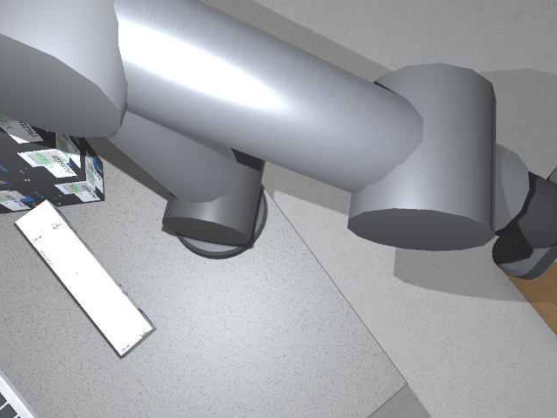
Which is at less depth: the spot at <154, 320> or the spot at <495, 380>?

the spot at <154, 320>

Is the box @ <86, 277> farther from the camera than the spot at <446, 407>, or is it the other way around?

the spot at <446, 407>

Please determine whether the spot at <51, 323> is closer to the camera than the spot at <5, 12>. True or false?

false

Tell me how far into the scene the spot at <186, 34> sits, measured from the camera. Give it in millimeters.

215 mm

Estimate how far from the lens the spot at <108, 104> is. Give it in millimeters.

211 mm

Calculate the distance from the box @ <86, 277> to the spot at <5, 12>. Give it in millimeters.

373 mm

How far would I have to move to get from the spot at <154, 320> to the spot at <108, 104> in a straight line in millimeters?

366 mm

